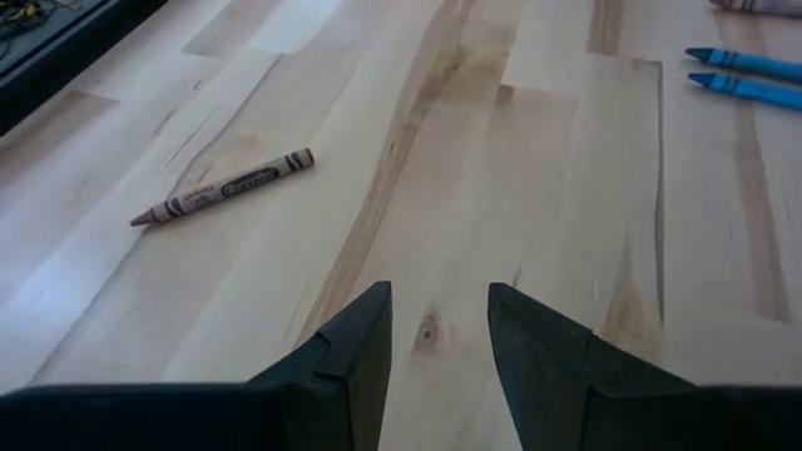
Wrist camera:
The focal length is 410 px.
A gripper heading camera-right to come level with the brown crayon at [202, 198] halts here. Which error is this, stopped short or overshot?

overshot

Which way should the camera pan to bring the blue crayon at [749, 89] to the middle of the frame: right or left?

right

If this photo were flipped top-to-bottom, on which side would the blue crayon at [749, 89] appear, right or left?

right

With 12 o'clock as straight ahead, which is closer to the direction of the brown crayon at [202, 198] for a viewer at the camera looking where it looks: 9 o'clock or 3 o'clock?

9 o'clock

